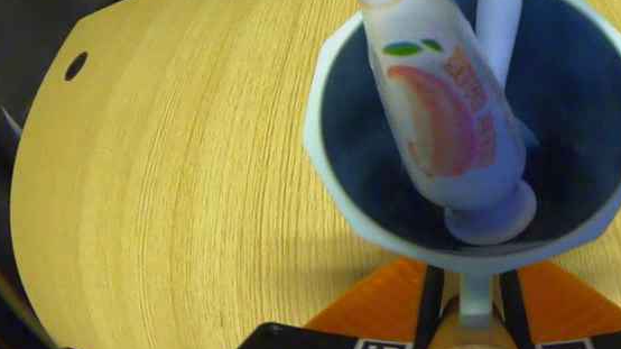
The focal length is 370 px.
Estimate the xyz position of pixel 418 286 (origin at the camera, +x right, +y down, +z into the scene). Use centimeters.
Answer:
(3.0, 4.1, 10.6)

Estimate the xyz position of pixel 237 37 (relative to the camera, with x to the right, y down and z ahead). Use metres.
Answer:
(-0.088, -0.153, 0.356)

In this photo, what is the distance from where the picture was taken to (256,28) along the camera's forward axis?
351mm

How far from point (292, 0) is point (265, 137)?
0.18m

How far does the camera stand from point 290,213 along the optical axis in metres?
0.26

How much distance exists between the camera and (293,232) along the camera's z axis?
9.82 inches

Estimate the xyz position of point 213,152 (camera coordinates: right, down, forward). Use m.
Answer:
(-0.086, -0.017, 0.307)

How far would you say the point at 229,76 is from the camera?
1.103 ft

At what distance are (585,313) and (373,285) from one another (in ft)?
0.21

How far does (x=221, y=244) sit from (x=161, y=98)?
0.19 m

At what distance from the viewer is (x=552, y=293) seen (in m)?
0.08

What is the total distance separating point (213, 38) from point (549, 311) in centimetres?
40.0

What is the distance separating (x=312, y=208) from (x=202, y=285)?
0.12 m

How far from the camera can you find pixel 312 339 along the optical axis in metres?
0.09

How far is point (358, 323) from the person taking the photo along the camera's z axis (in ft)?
0.30

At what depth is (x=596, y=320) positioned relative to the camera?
0.07m

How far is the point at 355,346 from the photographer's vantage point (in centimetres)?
8.1
